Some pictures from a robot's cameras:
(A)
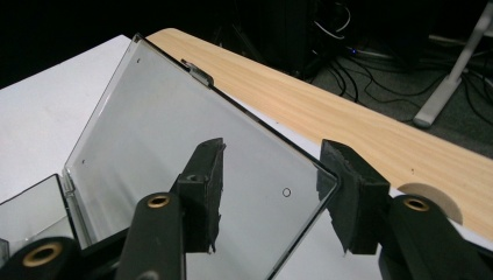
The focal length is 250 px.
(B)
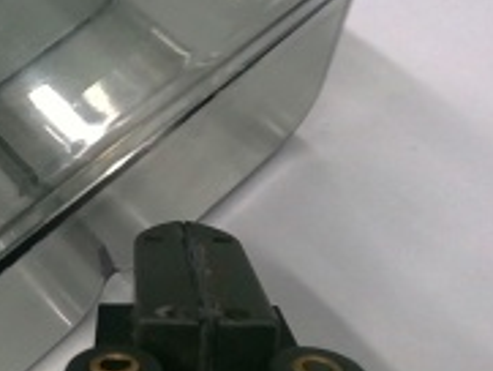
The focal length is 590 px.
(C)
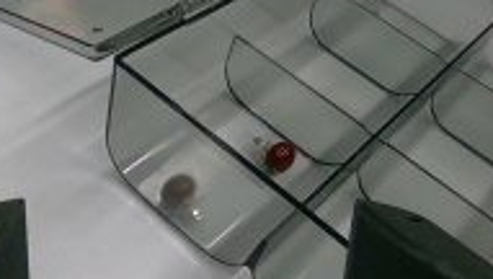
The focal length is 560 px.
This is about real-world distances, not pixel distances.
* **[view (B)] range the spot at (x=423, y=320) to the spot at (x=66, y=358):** 7 cm.
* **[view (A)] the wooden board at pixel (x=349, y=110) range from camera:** 30 cm.
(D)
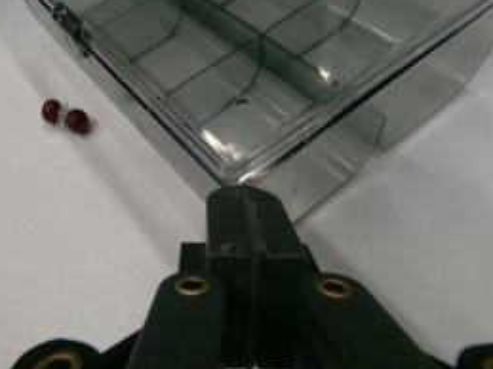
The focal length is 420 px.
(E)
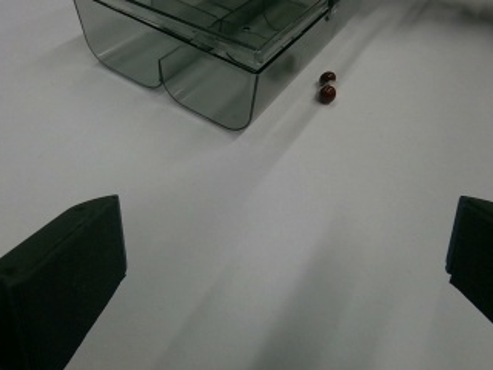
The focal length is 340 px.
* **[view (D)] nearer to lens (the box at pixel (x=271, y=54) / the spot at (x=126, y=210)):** The spot at (x=126, y=210).
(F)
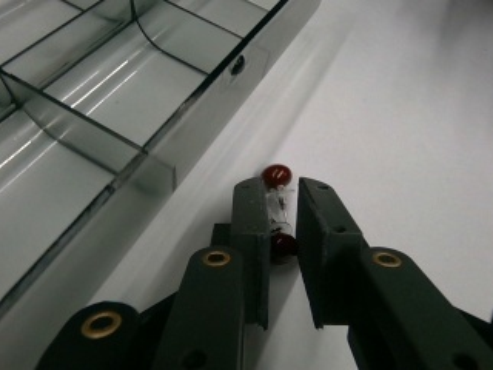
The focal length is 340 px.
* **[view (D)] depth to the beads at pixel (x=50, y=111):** 18 cm.
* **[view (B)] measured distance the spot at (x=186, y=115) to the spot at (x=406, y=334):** 7 cm.
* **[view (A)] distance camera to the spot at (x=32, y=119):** 34 cm.
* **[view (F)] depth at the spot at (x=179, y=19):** 16 cm.
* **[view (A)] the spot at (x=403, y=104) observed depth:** 121 cm.
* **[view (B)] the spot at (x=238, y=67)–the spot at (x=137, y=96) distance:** 6 cm.
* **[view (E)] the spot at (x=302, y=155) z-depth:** 20 cm.
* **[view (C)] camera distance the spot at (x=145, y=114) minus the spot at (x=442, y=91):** -11 cm.
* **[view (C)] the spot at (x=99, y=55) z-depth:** 16 cm.
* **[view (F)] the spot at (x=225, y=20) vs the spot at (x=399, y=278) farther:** The spot at (x=225, y=20).
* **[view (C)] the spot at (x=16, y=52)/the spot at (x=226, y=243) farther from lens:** The spot at (x=16, y=52).
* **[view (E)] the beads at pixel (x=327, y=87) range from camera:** 22 cm.
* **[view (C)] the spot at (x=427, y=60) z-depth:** 27 cm.
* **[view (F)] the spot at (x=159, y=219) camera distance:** 11 cm.
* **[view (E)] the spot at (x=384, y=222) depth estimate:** 17 cm.
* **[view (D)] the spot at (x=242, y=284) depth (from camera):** 7 cm.
